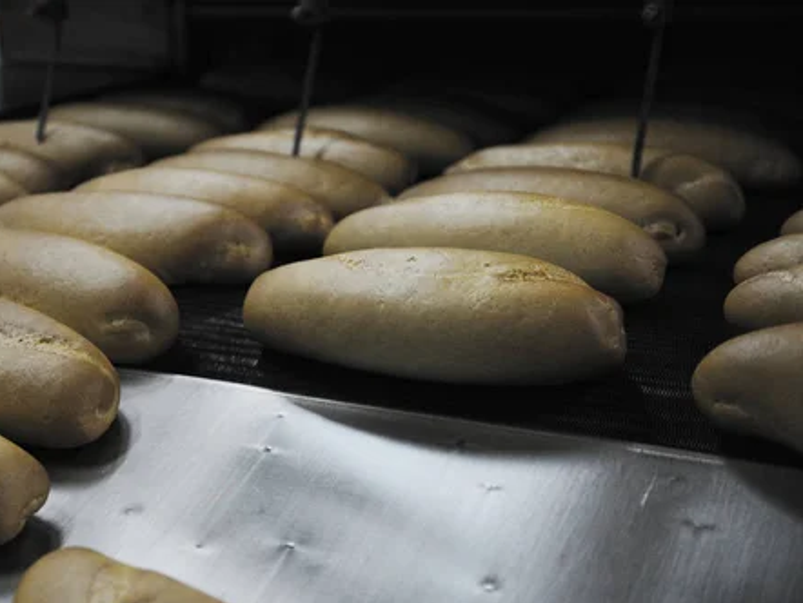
**distance from camera to the metal rod at (307, 88)? Answer in inches. Roughly is fine. Say it as you would aloud.**
sixty-one inches

**Depth to the baked bread roll at (440, 315), please. Answer in inches. Roughly is fine. Say it as you would aloud.**
forty-four inches

**depth check: the point at (384, 565) vs the point at (277, 338), which is farther**
the point at (277, 338)

**Give me the direct distance from the baked bread roll at (440, 315) to the metal rod at (307, 88). Answer in inches. Roughly is fine. Say it as you would aloud.**
nineteen inches

**Guess how far the point at (84, 398) is from the lens. Answer in inches. Roughly is fine. Say it as you would aloud.**
forty-two inches

**Where along the depth axis is the point at (55, 382), counting from the camera? Answer in inches. Roughly is fine. Say it as you would aloud.**
forty-two inches

**Distance of the point at (55, 382) relative to the point at (277, 338)? Answer in inches. Roughly is fine. Say it as you would aloud.**
seven inches

